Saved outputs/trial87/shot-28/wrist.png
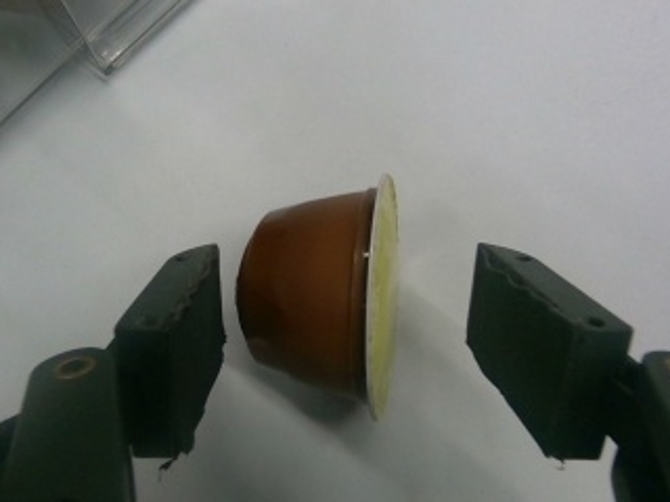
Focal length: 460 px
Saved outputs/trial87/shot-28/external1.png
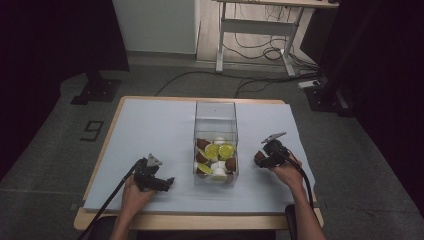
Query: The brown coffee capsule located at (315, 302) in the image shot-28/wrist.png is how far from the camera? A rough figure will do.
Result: 0.09 meters
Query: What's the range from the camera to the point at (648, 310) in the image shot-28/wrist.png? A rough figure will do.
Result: 0.14 meters
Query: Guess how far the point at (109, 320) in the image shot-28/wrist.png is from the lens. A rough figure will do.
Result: 0.12 meters
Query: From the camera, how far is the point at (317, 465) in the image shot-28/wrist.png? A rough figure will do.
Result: 0.12 meters
